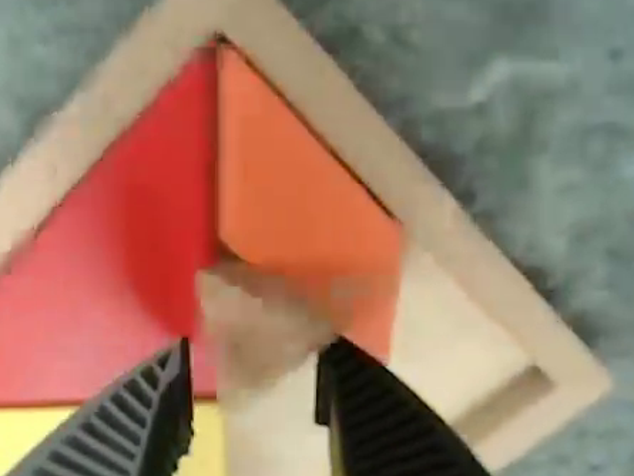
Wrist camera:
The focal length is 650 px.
How far does the camera sit from the surface at (503,388)?
Options: 6.8 cm | 9.7 cm | 13.8 cm
-> 13.8 cm
From the camera, how far is the surface at (108,233)?
Options: 11.3 cm | 5.5 cm
-> 11.3 cm
I'd like the distance from the camera to the surface at (537,151).
Options: 108.6 cm | 51.6 cm | 11.6 cm | 24.5 cm
-> 11.6 cm
Quick one: depth of the surface at (171,137)?
Options: 10.6 cm | 23.3 cm
-> 10.6 cm
Q: distance between the surface at (537,151) and the surface at (503,388)?
Options: 11.2 cm | 24.6 cm | 5.1 cm
-> 5.1 cm
Depth of the surface at (415,59) from the viewer?
Options: 20.3 cm | 72.6 cm | 10.7 cm | 38.4 cm
-> 10.7 cm
From this vantage point, how far off is the surface at (228,180)?
Options: 1.6 cm | 5.8 cm | 3.1 cm | 11.1 cm
-> 11.1 cm
